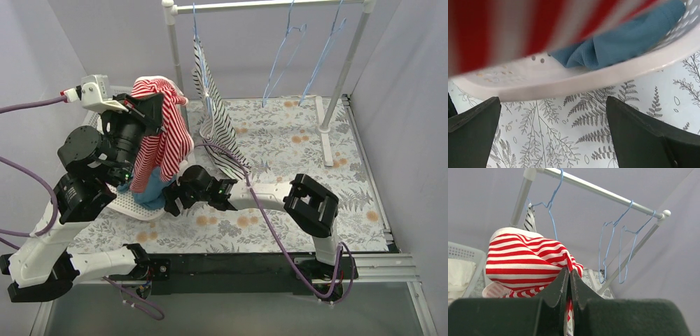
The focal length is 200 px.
remaining fingertip advance to the table cover located at (674, 99)? Reply in plain English. The table cover located at (674, 99) is 0.024 meters ahead.
Left or right of the gripper: the table cover located at (674, 99)? Reply in plain English. right
